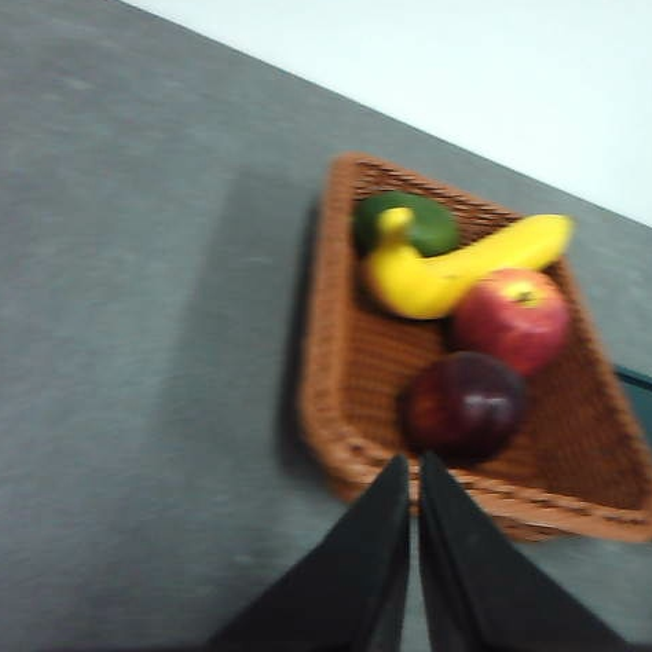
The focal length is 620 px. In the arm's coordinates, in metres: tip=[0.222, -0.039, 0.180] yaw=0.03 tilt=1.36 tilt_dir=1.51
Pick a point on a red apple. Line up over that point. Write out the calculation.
Red apple: pixel (511, 315)
Where the gripper would land: below the picture
Gap right in the picture: about 0.096 m
Gap up in the picture: about 0.226 m
Picture right, in the arm's axes = (cos(yaw), sin(yaw)) = (cos(0.03), sin(0.03)) = (1.000, 0.030)
Picture up, in the arm's axes = (-sin(yaw), cos(yaw)) = (-0.030, 1.000)
Move = gap right * picture right + gap up * picture up = 0.096 * (1.000, 0.030) + 0.226 * (-0.030, 1.000) = (0.089, 0.229) m
Goal = tip + move = (0.222, -0.039) + (0.089, 0.229) = (0.311, 0.190) m
Distance to move = sqrt(0.089^2 + 0.229^2) = 0.246 m
Lined up before moving (within 0.02 m)? 0.246 >= 0.02, so no
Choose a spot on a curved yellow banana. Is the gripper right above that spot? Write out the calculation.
Curved yellow banana: pixel (451, 268)
Where the gripper would land: below the picture
Gap right in the picture: about 0.065 m
Gap up in the picture: about 0.280 m
Picture right, in the arm's axes = (cos(yaw), sin(yaw)) = (cos(0.03), sin(0.03)) = (1.000, 0.030)
Picture up, in the arm's axes = (-sin(yaw), cos(yaw)) = (-0.030, 1.000)
Move = gap right * picture right + gap up * picture up = 0.065 * (1.000, 0.030) + 0.280 * (-0.030, 1.000) = (0.057, 0.282) m
Goal = tip + move = (0.222, -0.039) + (0.057, 0.282) = (0.279, 0.243) m
Distance to move = sqrt(0.057^2 + 0.282^2) = 0.288 m
Lined up (within 0.02 m)? 0.288 >= 0.02, so no
